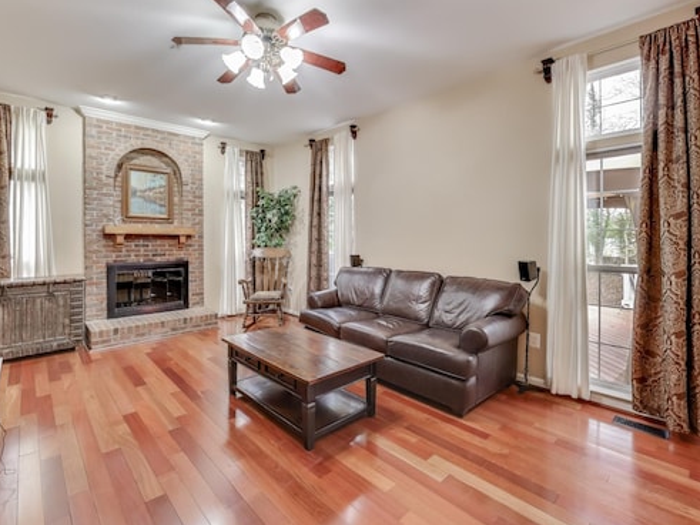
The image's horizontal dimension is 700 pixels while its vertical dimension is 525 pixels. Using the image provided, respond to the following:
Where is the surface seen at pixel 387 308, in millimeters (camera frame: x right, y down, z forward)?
(390, 489, 3885)

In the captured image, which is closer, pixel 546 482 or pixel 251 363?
pixel 546 482

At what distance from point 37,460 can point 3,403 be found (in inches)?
42.3

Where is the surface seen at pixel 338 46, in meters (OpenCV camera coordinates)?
(-0.10, -1.75, 2.82)

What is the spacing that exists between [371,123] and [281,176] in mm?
2073

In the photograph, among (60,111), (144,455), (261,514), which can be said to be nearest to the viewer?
(261,514)

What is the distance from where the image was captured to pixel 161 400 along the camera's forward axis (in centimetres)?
280

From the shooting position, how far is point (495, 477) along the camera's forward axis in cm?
201

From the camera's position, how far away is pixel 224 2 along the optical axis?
1898mm

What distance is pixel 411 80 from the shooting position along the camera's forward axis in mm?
3490

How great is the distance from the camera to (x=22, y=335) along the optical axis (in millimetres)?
3570

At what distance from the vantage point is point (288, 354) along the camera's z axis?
2550 millimetres

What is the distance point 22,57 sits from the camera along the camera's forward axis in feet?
9.57

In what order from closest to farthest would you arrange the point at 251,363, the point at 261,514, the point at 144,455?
the point at 261,514, the point at 144,455, the point at 251,363

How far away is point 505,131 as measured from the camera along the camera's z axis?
3.31 m

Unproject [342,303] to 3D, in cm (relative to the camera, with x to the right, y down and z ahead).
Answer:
(-10, 48, 434)

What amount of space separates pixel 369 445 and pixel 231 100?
12.1 feet

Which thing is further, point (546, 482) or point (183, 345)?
point (183, 345)

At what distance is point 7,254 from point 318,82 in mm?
3817

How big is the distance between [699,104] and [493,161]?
1.38 meters

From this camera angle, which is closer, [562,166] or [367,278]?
[562,166]

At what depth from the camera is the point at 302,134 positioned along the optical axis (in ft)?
17.7

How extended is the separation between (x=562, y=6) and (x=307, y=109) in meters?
2.68
